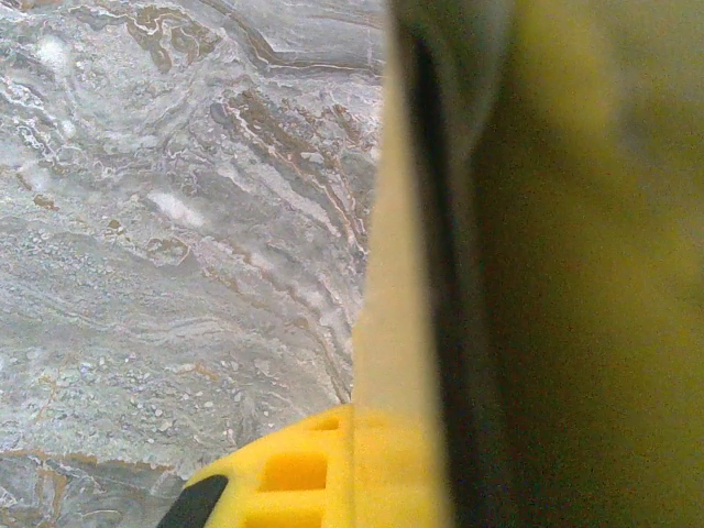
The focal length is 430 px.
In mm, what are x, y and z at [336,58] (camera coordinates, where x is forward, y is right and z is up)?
(329, -16, 157)

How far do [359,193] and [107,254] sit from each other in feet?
0.531

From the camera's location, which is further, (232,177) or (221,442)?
(232,177)

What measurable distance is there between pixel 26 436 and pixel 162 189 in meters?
0.139

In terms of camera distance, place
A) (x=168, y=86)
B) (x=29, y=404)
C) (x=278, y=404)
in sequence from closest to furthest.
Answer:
(x=29, y=404) → (x=278, y=404) → (x=168, y=86)

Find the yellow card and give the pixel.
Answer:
[389,275]

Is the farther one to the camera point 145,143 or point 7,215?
point 145,143

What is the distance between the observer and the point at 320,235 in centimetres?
28.5

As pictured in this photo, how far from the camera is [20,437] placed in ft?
0.638

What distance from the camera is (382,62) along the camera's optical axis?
0.348m

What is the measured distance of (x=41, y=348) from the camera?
20.6cm

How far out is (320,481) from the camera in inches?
2.87

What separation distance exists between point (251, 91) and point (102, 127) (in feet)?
0.312

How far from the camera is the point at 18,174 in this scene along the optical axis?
0.220m

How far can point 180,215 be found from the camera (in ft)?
0.820

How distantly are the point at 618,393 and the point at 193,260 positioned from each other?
21.4cm

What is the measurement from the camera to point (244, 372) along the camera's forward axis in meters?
0.243

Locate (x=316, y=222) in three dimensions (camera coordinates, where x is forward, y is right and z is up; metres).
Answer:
(0.286, -0.027, 0.028)
